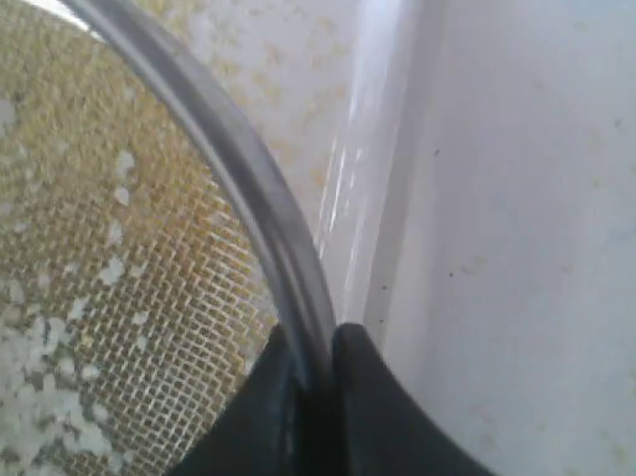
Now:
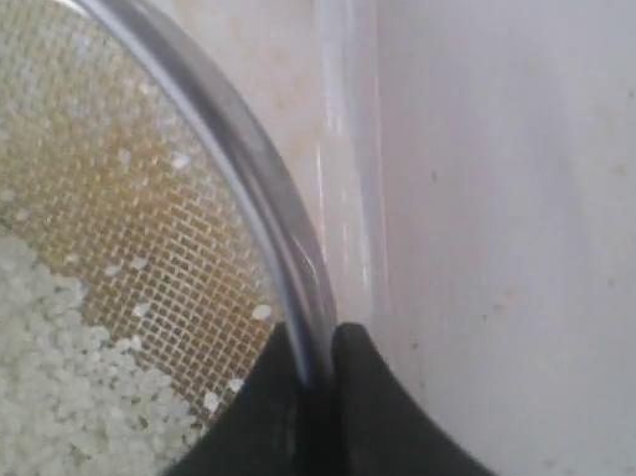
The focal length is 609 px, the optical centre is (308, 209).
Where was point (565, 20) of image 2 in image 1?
[554, 64]
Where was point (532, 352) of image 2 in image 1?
[465, 340]
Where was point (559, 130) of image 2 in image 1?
[528, 156]
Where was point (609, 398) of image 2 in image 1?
[519, 389]
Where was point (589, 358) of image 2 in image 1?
[510, 353]
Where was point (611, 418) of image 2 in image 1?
[518, 406]
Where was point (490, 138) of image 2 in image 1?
[469, 150]
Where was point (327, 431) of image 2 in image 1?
on the gripper
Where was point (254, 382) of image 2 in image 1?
on the gripper
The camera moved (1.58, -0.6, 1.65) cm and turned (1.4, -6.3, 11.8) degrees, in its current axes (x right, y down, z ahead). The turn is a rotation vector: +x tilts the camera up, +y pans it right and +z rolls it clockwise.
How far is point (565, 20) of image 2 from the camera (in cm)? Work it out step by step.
Same point in image 1: (554, 64)
Lens distortion: small
With the camera's turn undone = (554, 64) rotated by (-1.4, 6.3, -11.8) degrees = (598, 17)
Parallax in x = 598 − 565 = 33 px
Pixels from centre = 598 − 308 = 290 px
Depth = (focal length × move right − pixels from centre × move ahead) / parallax = (609 × 1.58 − 290 × 1.65) / 33 = (962.22 − 478.5) / 33 = 483.72 / 33 = 14.7 cm
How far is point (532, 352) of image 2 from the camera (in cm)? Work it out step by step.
Same point in image 1: (465, 340)
Lens distortion: small
With the camera's turn undone = (465, 340) rotated by (-1.4, 6.3, -11.8) degrees = (566, 317)
Parallax in y = 317 − 352 = -35 px
Pixels from centre = 317 − 209 = 108 px
Depth = (focal length × move down − pixels from centre × move ahead) / parallax = (609 × (-0.6) − 108 × 1.65) / (-35) = (-365.4 − 178.2) / (-35) = -543.6 / (-35) = 15.5 cm
